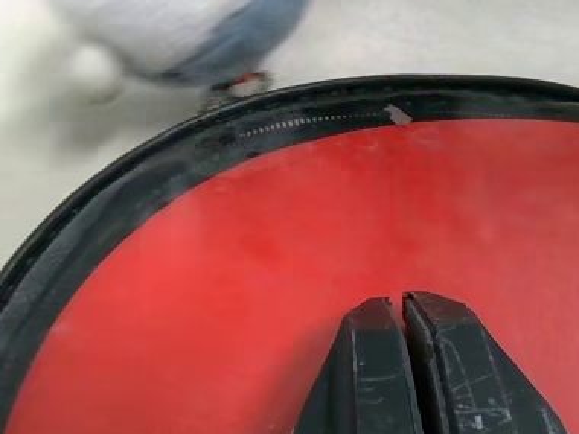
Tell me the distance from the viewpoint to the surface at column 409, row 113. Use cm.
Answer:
It's roughly 14.2 centimetres from the lens.
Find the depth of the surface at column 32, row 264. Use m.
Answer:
The depth is 0.119 metres.
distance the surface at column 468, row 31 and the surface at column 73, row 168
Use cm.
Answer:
13.6 centimetres or so.
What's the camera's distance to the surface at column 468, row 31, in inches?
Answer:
8.1 inches, roughly.
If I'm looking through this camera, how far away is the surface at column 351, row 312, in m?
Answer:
I'd say 0.087 metres.
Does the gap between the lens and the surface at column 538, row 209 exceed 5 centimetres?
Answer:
yes
